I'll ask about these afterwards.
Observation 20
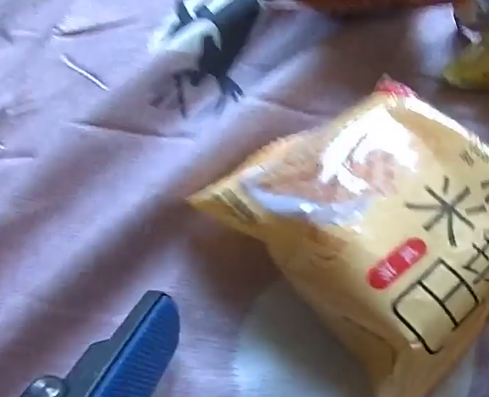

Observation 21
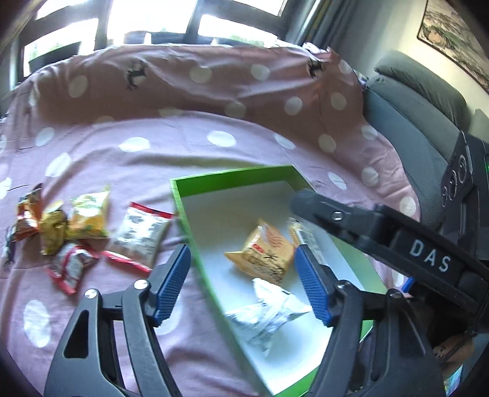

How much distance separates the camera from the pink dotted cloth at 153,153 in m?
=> 0.330 meters
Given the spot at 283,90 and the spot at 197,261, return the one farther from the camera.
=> the spot at 283,90
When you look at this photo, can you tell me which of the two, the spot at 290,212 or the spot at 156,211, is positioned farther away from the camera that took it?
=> the spot at 290,212
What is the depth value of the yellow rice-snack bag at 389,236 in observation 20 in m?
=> 0.099 meters
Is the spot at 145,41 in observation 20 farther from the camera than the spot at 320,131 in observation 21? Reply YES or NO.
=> NO
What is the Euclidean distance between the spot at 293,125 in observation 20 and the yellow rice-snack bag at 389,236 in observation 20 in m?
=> 0.067 meters
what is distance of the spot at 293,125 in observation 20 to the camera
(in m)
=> 0.154 meters
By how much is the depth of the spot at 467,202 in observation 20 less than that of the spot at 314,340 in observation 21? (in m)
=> 0.085 meters
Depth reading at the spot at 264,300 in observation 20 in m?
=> 0.126 meters
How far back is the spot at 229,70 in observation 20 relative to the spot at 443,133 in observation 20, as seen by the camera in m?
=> 0.066 meters
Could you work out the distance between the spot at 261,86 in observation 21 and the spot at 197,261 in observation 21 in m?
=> 0.554 meters
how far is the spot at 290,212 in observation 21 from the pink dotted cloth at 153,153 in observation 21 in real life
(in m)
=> 0.284 meters
